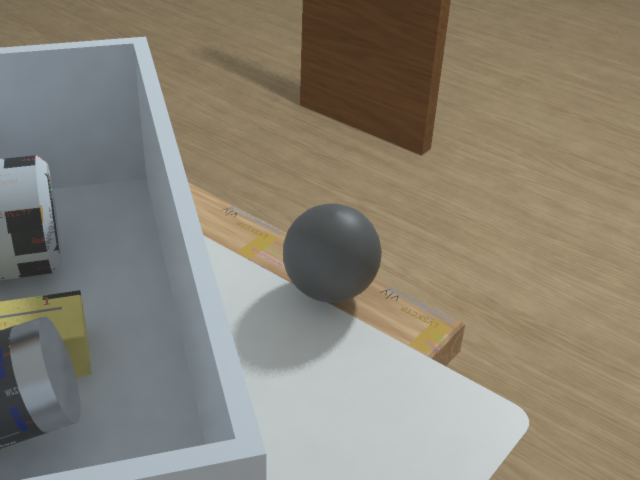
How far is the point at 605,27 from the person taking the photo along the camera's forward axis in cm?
290.2

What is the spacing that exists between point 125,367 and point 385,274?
4.250 feet

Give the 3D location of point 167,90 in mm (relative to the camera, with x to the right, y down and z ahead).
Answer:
(-426, -418, 2420)

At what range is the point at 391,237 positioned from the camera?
75.07 inches

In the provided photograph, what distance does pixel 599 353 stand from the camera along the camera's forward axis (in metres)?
1.637

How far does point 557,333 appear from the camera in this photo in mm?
1677

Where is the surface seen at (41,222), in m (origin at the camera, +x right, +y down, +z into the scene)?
(-0.177, -0.011, 0.550)

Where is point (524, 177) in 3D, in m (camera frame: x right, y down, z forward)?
(0.503, -0.154, 2.126)

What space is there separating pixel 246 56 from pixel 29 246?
2137 millimetres

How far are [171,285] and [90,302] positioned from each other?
55 millimetres

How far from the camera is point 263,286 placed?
60.4 centimetres

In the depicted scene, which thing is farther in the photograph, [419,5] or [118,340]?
[419,5]

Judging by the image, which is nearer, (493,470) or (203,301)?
(203,301)

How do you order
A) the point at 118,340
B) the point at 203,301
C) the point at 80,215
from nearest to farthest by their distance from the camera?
the point at 203,301
the point at 118,340
the point at 80,215

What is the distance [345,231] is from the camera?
1.815 feet

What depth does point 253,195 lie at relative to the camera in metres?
2.018

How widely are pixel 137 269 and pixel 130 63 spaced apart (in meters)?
0.155

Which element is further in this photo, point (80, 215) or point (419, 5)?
point (419, 5)

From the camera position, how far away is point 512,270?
1.829 meters

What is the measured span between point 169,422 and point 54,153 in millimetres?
268

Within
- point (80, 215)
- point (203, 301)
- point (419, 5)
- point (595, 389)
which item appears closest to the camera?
point (203, 301)

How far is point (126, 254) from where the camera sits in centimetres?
62.2

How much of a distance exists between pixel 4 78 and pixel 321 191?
143.9 cm
